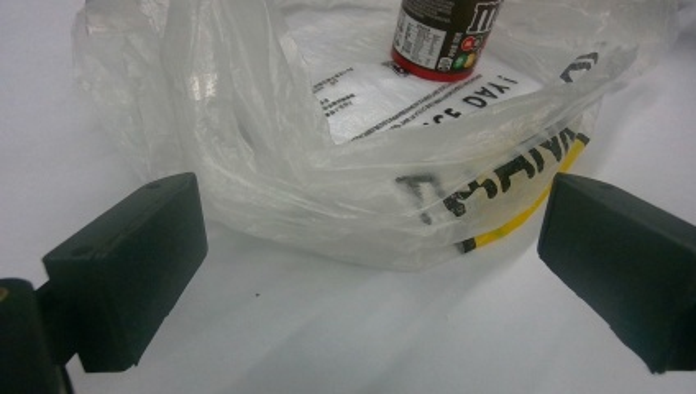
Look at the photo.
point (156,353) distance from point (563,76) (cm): 25.4
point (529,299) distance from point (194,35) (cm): 16.6
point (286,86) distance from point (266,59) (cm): 1.4
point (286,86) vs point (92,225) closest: point (92,225)
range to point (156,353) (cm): 11.8
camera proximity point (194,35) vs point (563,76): point (194,35)
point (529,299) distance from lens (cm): 14.9
